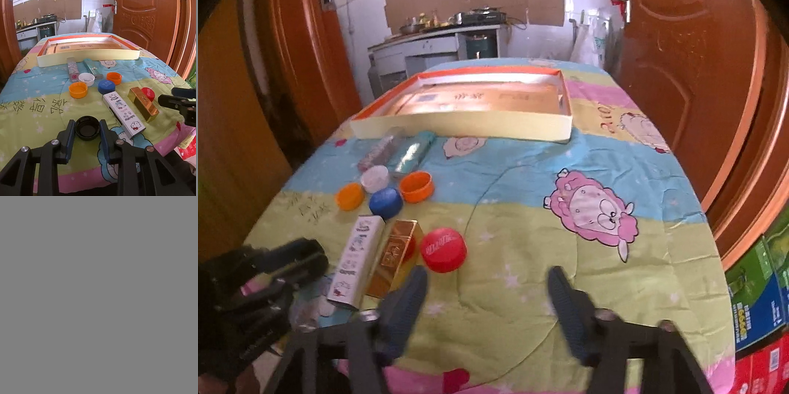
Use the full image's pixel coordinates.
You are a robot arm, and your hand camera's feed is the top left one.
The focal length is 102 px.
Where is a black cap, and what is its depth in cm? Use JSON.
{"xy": [86, 127], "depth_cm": 11.4}
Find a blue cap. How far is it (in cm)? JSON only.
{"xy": [106, 86], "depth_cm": 16.5}
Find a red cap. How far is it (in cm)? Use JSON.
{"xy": [148, 93], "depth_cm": 15.4}
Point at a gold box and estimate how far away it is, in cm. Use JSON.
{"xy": [142, 104], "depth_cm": 13.2}
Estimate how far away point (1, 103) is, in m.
0.146
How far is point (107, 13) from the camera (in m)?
1.507
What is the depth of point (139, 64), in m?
0.255
